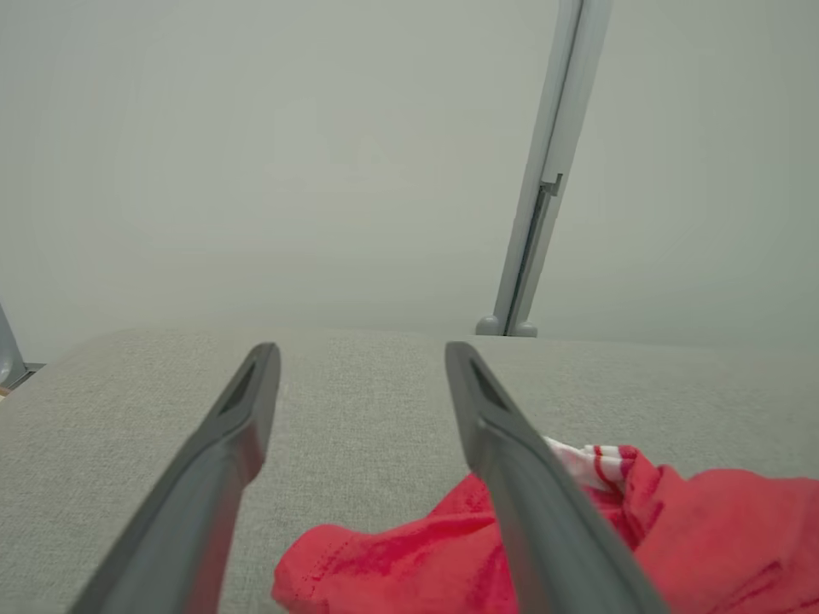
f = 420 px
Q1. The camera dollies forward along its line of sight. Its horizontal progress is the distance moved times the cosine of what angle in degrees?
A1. 22

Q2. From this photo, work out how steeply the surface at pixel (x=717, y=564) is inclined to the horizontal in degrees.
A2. 22

